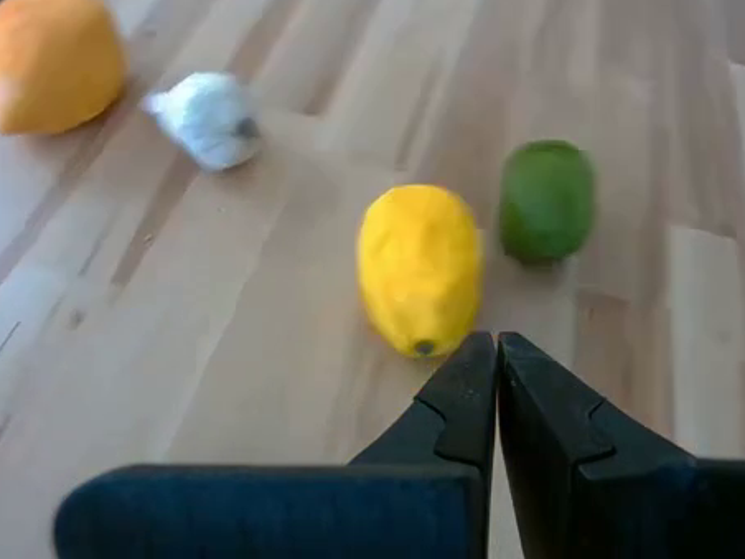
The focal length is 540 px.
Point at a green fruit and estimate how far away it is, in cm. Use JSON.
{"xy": [548, 205], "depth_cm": 21.2}
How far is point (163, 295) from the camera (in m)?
0.209
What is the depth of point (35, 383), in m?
0.186
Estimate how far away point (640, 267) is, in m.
0.245
